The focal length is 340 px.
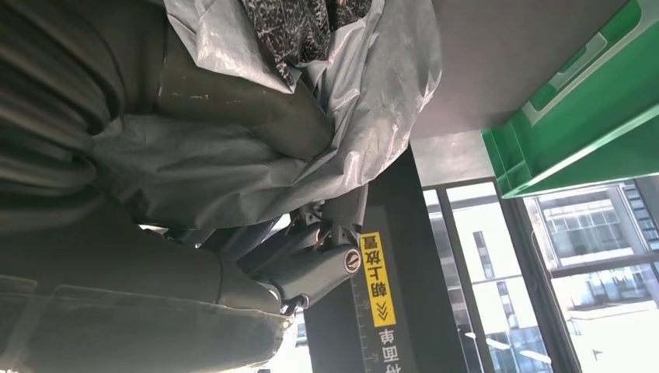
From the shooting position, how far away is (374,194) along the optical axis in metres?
0.334

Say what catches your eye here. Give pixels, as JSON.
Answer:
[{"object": "package", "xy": [377, 116]}]
